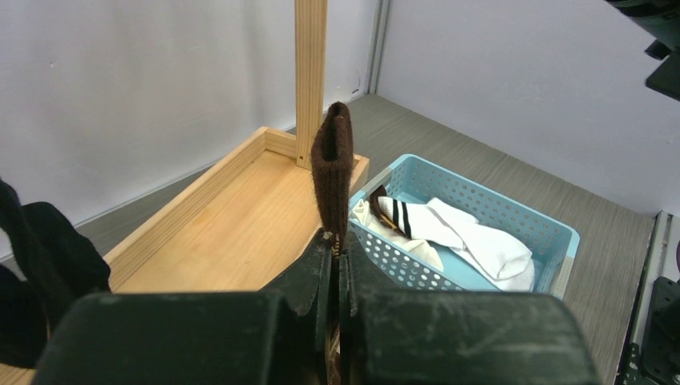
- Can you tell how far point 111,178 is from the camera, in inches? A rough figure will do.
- 22 in
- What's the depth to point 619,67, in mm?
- 625 mm
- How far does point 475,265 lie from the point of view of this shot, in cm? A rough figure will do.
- 53 cm
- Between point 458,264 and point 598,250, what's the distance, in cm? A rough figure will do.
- 27 cm
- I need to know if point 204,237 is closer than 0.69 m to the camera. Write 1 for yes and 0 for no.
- 1
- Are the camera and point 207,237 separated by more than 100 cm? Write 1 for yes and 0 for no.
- 0
